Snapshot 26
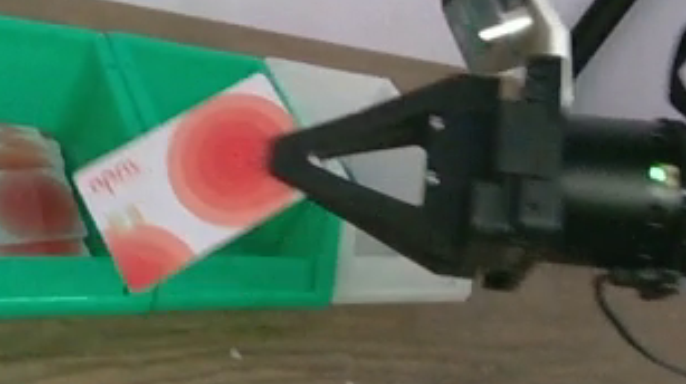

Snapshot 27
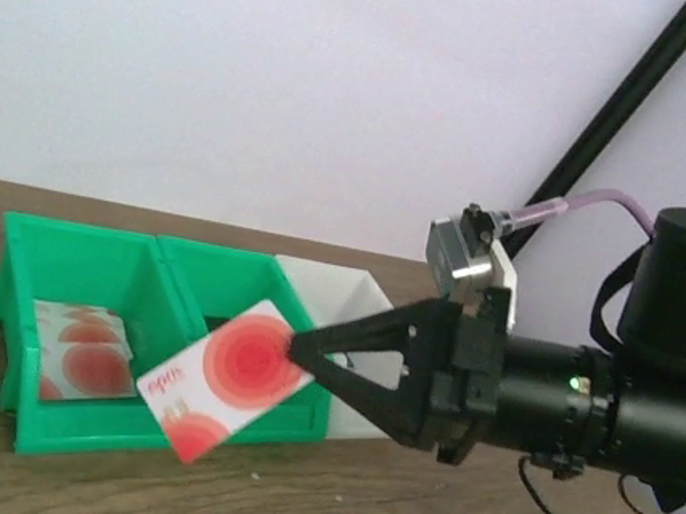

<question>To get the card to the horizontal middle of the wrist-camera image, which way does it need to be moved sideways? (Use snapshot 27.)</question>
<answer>right</answer>
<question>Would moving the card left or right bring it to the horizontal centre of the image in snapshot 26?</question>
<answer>right</answer>
